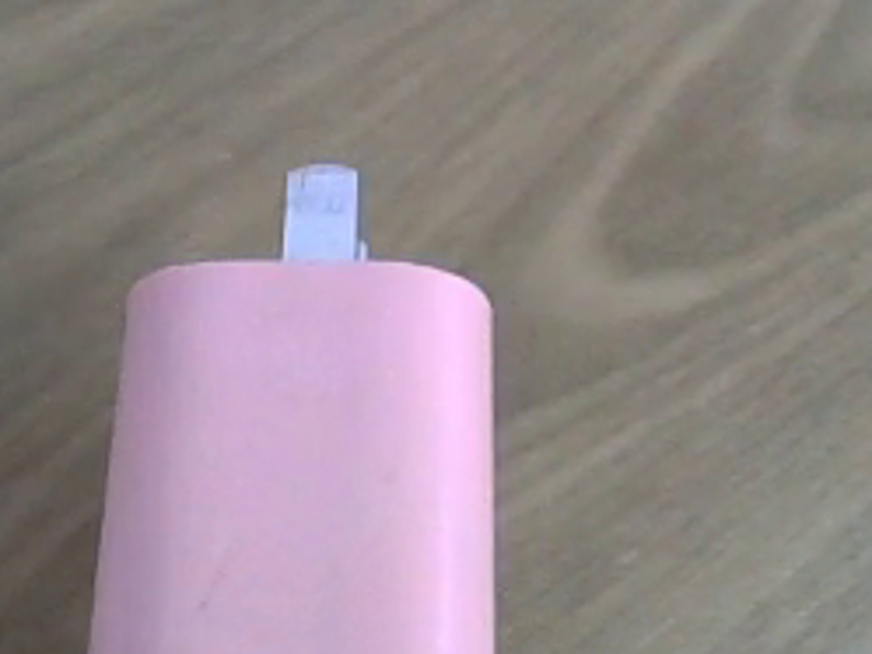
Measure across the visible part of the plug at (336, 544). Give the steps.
Real span ≈ 2.5 cm
Edge pixels: (105, 540), (493, 547)
Apparent span = √((493 - 105)² + (547 - 540)²) = 388 px
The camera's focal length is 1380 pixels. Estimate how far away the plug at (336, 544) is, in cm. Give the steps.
Depth = focal length × real span / apparent span = 1380 × 2.5 / 388 = 8.9 cm
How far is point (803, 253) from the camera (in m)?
0.162
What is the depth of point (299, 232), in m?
0.100
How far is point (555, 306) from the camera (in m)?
0.153
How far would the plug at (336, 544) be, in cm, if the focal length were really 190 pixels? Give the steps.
Depth = focal length × real span / apparent span = 190 × 2.5 / 388 = 1.2 cm
